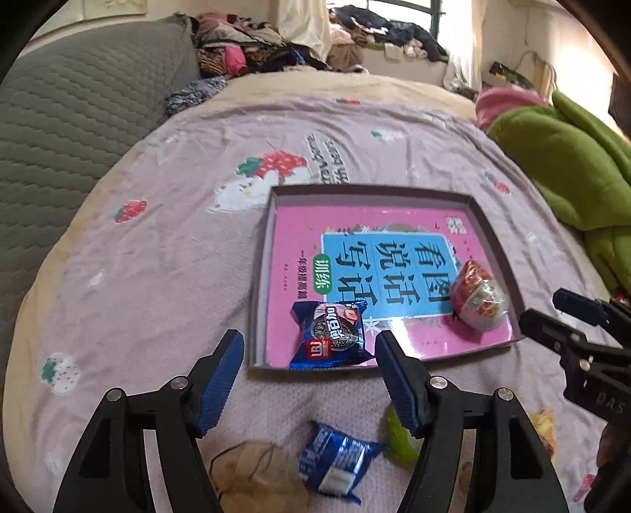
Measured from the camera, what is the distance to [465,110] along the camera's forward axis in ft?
2.412

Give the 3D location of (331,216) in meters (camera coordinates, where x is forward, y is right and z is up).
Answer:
(0.309, 0.025, 0.069)

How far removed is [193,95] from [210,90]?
0.310ft

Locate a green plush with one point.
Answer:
(568,166)

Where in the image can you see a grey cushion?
(71, 130)

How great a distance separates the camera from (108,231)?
0.304m

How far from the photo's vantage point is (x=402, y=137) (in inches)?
17.64

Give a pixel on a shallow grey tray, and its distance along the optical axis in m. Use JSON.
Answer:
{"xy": [262, 276], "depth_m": 0.243}

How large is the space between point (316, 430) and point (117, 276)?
1.015ft

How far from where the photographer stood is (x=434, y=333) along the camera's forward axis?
0.223 m

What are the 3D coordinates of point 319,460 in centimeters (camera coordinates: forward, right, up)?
(14.6, 0.6, -14.6)

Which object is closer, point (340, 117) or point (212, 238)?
point (212, 238)

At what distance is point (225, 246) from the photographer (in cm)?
28.3

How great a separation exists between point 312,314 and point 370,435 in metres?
0.123

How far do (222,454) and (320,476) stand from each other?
7.7 cm

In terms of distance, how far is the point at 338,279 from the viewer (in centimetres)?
26.0

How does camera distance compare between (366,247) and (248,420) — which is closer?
(248,420)

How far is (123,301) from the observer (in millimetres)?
235

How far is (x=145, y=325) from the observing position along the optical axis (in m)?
0.219

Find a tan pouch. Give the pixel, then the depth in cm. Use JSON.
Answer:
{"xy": [256, 470], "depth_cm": 13.0}

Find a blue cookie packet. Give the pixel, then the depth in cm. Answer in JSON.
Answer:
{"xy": [333, 336], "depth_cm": 19.4}

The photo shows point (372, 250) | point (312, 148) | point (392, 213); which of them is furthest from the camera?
point (312, 148)
